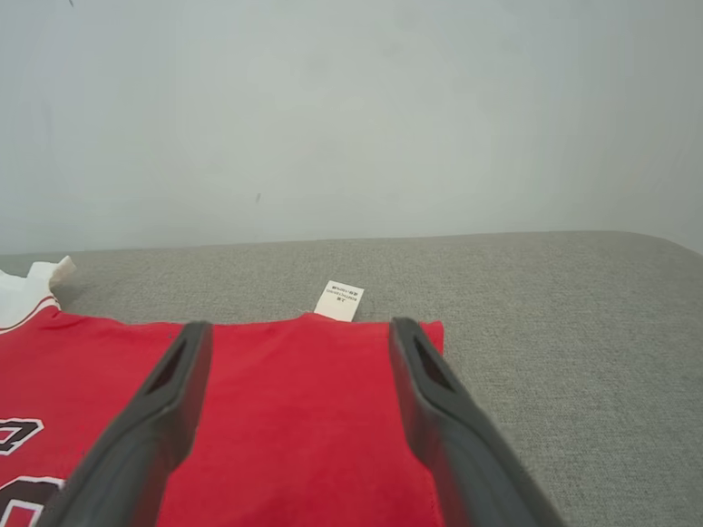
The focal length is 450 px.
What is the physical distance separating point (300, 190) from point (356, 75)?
0.149m

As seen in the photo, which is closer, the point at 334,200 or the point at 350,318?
the point at 350,318

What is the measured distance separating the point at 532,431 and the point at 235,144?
17.98 inches

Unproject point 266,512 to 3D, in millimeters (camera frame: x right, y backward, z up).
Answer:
(-36, -183, -107)

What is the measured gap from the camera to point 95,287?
354mm

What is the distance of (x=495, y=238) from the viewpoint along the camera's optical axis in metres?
0.427

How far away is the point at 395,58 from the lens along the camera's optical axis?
19.62 inches

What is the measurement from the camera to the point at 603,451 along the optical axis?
0.700 ft

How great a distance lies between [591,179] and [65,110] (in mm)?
644

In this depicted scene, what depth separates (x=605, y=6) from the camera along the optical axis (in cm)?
47.4

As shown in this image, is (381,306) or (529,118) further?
(529,118)

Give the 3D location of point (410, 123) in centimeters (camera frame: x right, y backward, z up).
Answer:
(6.8, -53.1, 16.2)

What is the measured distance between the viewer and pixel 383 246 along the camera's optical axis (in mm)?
415

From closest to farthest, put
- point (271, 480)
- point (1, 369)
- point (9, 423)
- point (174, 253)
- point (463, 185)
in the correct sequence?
point (271, 480) → point (9, 423) → point (1, 369) → point (174, 253) → point (463, 185)

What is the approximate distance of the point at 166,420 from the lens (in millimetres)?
77

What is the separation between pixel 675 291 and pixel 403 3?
0.370m

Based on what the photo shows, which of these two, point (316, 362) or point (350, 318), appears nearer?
point (316, 362)

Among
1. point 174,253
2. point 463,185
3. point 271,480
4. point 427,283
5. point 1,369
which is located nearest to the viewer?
point 271,480

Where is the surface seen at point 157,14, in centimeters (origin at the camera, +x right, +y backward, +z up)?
(-21.1, -47.6, 27.2)

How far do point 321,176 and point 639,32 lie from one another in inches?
14.48

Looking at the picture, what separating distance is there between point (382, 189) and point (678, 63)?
0.338 meters

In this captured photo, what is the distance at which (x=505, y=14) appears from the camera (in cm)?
47.8

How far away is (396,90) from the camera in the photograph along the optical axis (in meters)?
0.513
